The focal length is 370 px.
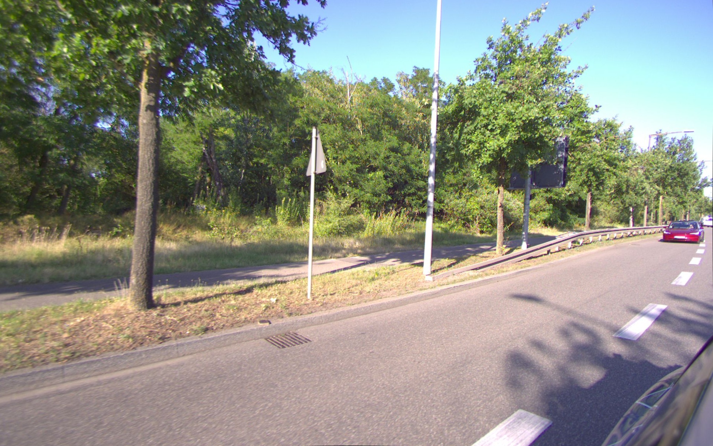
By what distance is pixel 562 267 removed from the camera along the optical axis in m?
11.3

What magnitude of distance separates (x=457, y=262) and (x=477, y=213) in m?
13.0

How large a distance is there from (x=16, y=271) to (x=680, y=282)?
14.5 m

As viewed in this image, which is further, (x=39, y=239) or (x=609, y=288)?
(x=39, y=239)

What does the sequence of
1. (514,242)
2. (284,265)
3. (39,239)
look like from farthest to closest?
(514,242)
(39,239)
(284,265)

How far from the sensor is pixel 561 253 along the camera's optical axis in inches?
546

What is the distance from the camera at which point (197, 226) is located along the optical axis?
48.3ft

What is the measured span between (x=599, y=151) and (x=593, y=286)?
14.5 meters

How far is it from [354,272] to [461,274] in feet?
8.38

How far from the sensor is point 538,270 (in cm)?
1064

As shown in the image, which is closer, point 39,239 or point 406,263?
point 406,263

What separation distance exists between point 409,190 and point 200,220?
40.4 ft

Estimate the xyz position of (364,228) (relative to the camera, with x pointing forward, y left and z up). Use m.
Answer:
(19.46, -0.68, -0.48)

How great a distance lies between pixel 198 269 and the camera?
8612 mm

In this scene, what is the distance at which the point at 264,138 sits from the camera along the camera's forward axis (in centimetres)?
1935

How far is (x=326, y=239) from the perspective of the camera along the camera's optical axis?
48.0 ft

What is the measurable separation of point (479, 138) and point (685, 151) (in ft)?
127

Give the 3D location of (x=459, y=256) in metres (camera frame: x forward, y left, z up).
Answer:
(12.36, -3.60, -1.22)

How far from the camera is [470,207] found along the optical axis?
23.8m

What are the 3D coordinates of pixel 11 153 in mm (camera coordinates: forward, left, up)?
(14753, 13625, 2515)

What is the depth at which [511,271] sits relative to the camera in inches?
382

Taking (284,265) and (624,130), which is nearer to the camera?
(284,265)

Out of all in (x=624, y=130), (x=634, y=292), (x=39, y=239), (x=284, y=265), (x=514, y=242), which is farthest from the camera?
(x=624, y=130)
